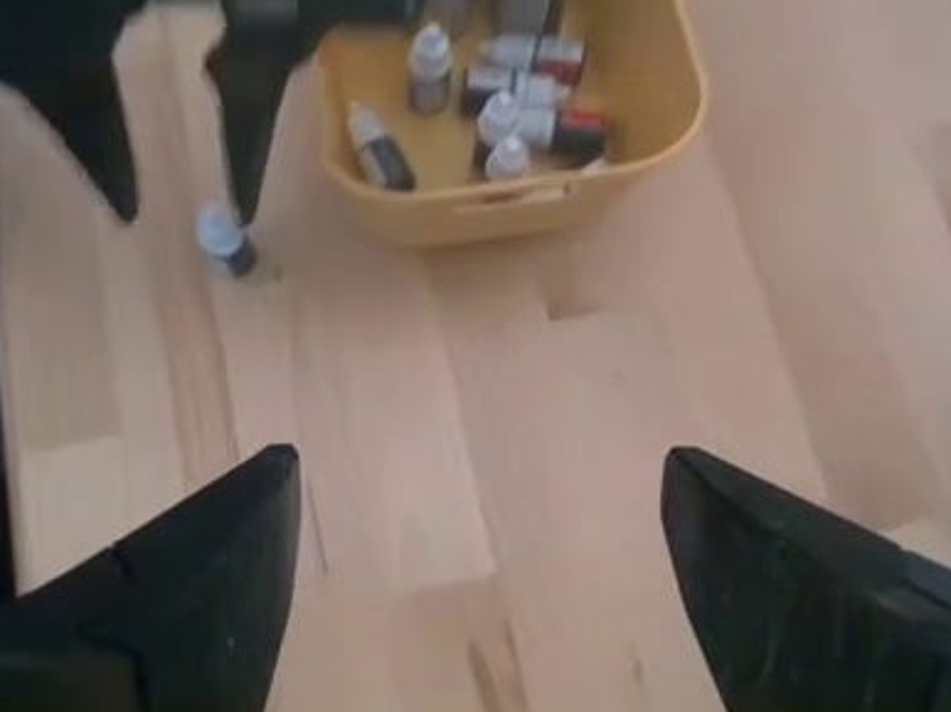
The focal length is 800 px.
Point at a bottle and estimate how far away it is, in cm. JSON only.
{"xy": [432, 45], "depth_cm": 34.3}
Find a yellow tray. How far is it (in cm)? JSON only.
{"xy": [639, 84], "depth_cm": 33.3}
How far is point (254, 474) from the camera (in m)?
0.090
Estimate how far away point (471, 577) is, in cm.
32.2
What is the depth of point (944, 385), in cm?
34.1
